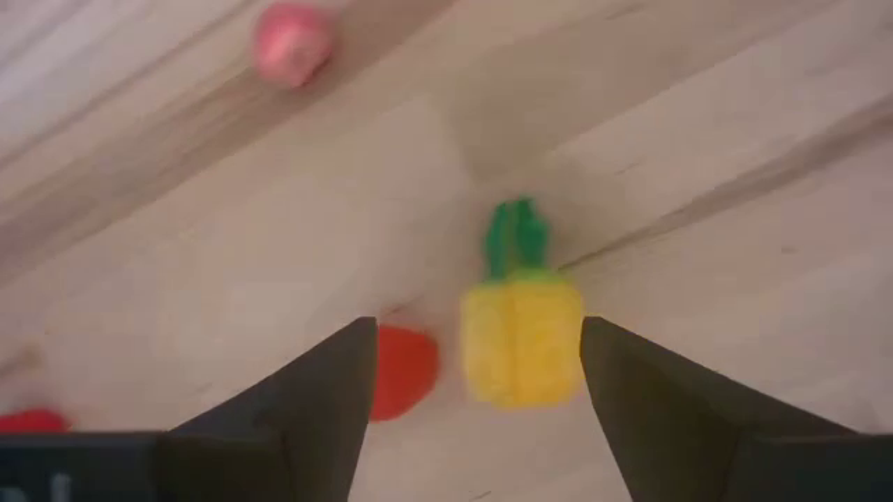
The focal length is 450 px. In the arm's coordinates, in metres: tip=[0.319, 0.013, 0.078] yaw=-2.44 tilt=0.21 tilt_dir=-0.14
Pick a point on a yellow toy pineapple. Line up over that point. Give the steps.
Yellow toy pineapple: pixel (522, 307)
Spot straight below the gripper: (494, 267)
Offset right in the image: about 0.011 m
Offset up in the image: about -0.012 m
Image right, in the arm's axes = (cos(yaw), sin(yaw)) = (cos(-2.44), sin(-2.44)) = (-0.764, -0.645)
Image up, in the arm's axes = (-sin(yaw), cos(yaw)) = (0.645, -0.764)
Move = offset right * image right + offset up * image up = 0.011 * (-0.764, -0.645) + (-0.012) * (0.645, -0.764) = (-0.016, 0.002) m
Target = tip + move = (0.319, 0.013) + (-0.016, 0.002) = (0.303, 0.015) m
Distance to move = sqrt((-0.016)^2 + 0.002^2) = 0.016 m
Lined up to begin with (within 0.02 m)? 0.016 < 0.02, so yes
